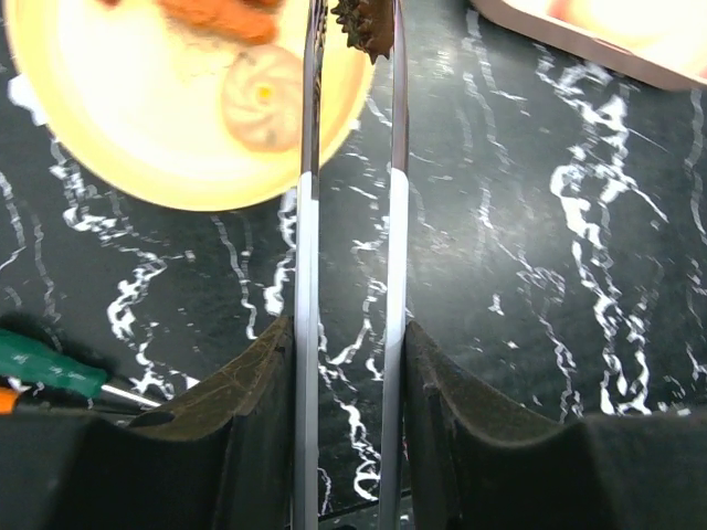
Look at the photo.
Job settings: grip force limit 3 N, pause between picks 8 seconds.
### Does the surface at (340, 160) fall at a range of less than 0.5 meters from the camera?
yep

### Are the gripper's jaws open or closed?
Slightly open

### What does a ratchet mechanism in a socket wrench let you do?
It lets you keep turning a fastener in one direction without taking the wrench off and repositioning it.

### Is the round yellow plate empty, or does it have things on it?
The yellow plate has a few things on it.

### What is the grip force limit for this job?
3 N

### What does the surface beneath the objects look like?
It is a dark, marble-patterned surface with white veins.

### Report the depth value at the surface at (515, 346). Report lengths in meters. Leave out the unit.
0.356

### What is the depth value of the round yellow plate located at (119, 122) in meters? Leave out the unit.
0.292

### Distance of the surface at (145, 309) from the lens in meters? Leave out the unit.
0.330

